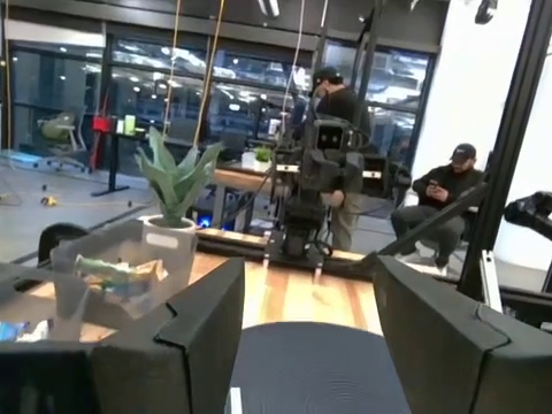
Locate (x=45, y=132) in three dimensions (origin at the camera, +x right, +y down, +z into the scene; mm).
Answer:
(-2958, -951, 4773)

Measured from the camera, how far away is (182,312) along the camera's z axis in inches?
2.78

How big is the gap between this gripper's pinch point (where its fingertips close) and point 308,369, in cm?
36.9

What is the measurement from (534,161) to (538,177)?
18.3cm

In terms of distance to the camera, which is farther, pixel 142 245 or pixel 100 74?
pixel 100 74

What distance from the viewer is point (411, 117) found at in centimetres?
473.6

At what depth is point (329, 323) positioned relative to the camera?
0.555m

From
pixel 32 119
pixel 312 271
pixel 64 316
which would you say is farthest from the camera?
pixel 32 119

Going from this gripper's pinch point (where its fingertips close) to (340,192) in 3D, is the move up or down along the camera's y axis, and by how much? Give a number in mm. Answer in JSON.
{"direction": "up", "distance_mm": 44}

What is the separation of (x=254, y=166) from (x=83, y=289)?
6.688 feet

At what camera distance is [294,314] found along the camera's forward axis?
0.571 m

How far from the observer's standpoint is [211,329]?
7.0 cm

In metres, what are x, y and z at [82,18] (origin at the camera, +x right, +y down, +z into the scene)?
(-2.368, -2.298, 4.552)

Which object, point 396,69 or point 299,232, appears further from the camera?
point 396,69

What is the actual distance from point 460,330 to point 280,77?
15.317ft

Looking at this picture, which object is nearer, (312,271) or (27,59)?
(312,271)

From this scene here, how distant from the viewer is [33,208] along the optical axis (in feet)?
11.657

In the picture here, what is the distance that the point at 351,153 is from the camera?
23.01 inches

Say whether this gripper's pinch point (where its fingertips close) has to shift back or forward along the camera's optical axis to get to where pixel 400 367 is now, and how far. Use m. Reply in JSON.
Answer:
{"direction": "back", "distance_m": 0.021}

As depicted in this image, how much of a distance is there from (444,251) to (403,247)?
2.828 metres

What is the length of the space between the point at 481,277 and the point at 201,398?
787 mm

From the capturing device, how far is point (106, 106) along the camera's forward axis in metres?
4.686

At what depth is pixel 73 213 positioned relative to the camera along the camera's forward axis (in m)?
3.579

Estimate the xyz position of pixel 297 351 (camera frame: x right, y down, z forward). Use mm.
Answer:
(27, 183, 469)

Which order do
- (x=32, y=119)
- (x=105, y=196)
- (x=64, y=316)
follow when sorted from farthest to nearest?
(x=32, y=119)
(x=105, y=196)
(x=64, y=316)

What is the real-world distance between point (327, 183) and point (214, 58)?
437.7 centimetres

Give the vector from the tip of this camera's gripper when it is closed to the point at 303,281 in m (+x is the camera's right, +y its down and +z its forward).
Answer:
(0.041, 0.121, 0.597)
